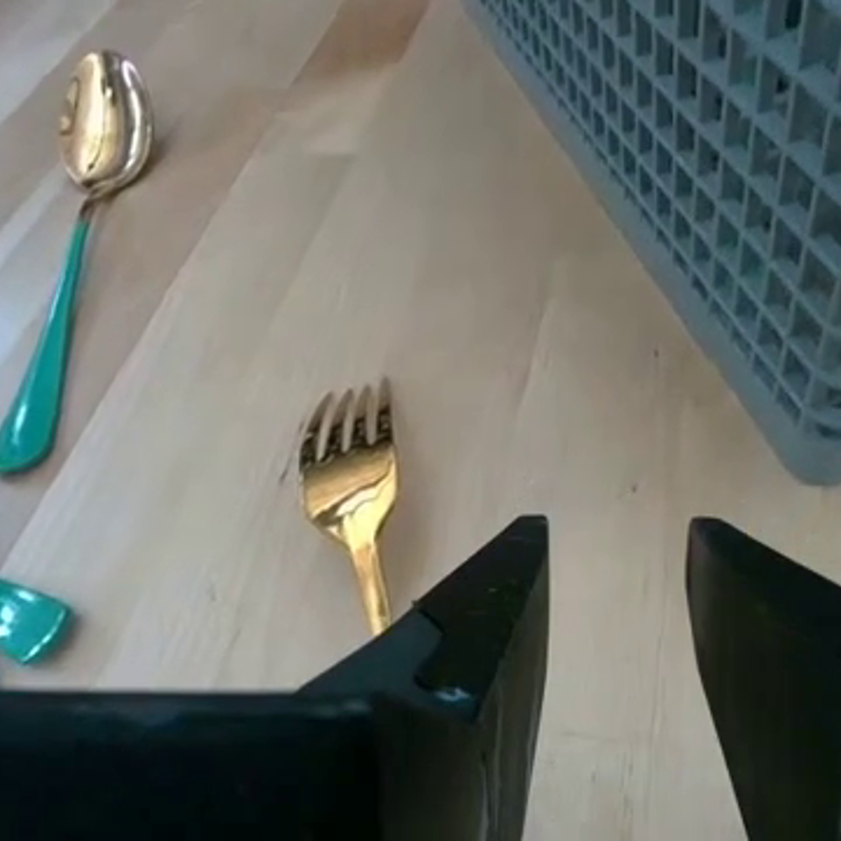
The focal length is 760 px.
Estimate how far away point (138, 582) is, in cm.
21.0
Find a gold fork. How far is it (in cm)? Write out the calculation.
Pixel: (349, 456)
Endpoints: (304, 508), (391, 508)
Size in pixels = 391 - 304 = 87 px
True size ~ 2.3 cm
Depth = focal length * true size / size in pixels = 760 * 2.3 / 87 = 20.1 cm
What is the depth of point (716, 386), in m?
0.225
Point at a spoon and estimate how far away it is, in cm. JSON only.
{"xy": [106, 129], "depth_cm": 31.4}
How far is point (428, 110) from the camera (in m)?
0.325
